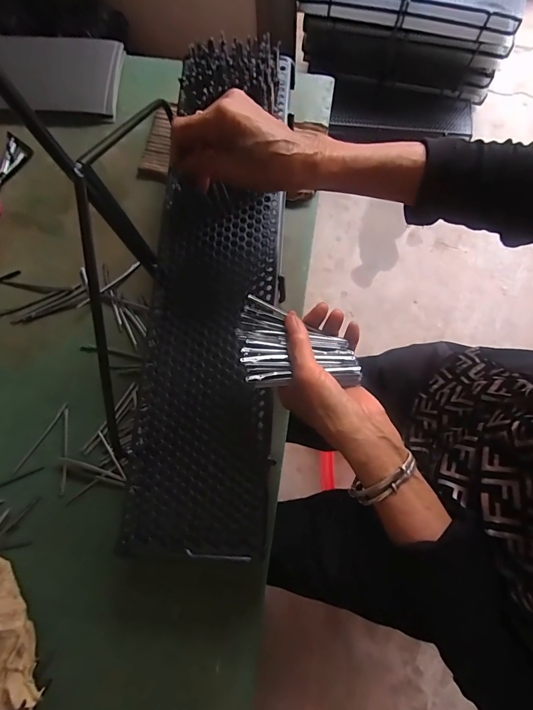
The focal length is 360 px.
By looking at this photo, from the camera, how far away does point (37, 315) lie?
498 millimetres

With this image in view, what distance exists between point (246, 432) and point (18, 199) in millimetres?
490

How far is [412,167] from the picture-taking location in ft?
1.069

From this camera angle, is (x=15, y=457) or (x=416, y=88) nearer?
(x=15, y=457)

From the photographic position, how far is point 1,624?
0.380m

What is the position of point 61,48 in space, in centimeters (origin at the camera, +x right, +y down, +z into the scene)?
(-31.2, -46.9, 58.1)

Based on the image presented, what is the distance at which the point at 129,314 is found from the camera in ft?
1.622

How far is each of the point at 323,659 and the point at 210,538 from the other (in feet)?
2.650

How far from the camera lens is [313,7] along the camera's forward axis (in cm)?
107.8

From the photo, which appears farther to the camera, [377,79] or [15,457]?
[377,79]

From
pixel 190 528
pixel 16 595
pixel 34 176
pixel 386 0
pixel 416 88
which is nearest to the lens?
pixel 190 528

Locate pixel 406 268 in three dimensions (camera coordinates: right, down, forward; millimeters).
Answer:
(448, -272, 1120)

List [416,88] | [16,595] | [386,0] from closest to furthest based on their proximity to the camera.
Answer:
[16,595] → [386,0] → [416,88]

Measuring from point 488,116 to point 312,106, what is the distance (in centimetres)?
114.8

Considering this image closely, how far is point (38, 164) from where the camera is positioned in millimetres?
563

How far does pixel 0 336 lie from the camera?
494 millimetres

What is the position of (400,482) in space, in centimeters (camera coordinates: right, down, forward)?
(10.7, 10.2, 27.5)

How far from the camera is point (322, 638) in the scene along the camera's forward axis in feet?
2.891

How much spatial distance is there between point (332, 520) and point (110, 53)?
0.854 metres

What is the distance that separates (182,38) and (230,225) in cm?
131.3

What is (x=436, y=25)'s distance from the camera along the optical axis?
1.022m

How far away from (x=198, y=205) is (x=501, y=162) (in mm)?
305

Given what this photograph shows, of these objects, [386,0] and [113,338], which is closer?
[113,338]
